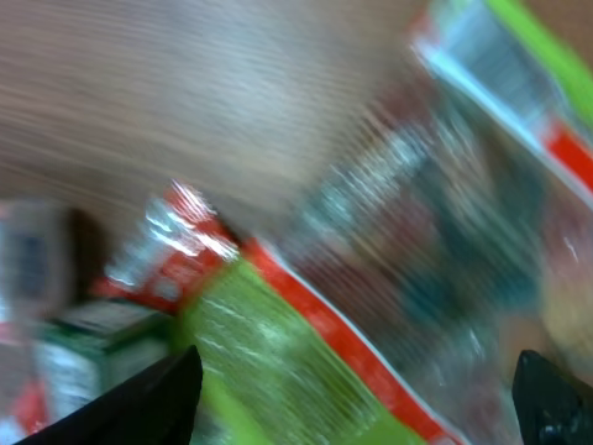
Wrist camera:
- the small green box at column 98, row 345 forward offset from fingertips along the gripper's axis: 1.5 centimetres
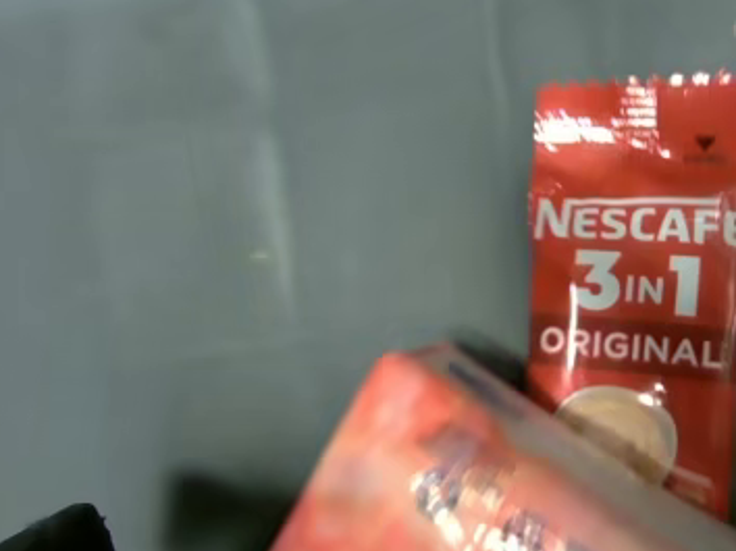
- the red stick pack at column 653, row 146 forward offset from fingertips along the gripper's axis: 3.2 centimetres
